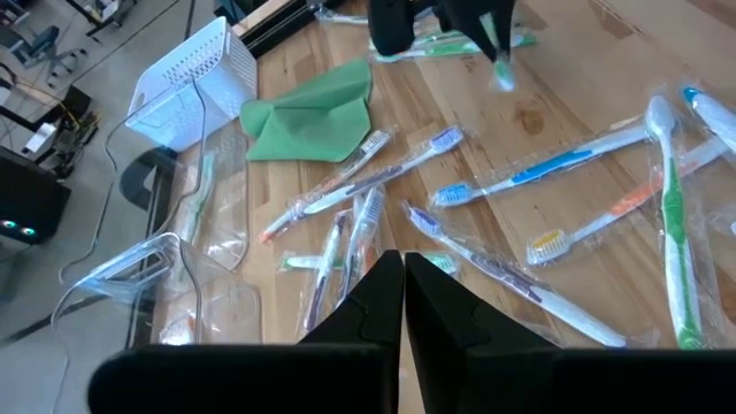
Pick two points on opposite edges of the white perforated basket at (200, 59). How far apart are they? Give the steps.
Real span ≈ 20.8 cm
Edges: (139, 131), (248, 50)
Apparent span = sqrt((248 - 139)^2 + (131 - 50)^2) = 136 px
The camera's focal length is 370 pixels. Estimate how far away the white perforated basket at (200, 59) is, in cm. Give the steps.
Distance = focal length * real span / apparent span = 370 * 20.8 / 136 = 56.6 cm
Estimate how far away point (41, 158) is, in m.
3.353
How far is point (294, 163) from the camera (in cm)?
45.8
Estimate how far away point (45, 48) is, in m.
4.589
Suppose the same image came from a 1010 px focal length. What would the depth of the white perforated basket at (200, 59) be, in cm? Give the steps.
Distance = focal length * real span / apparent span = 1010 * 20.8 / 136 = 154.5 cm
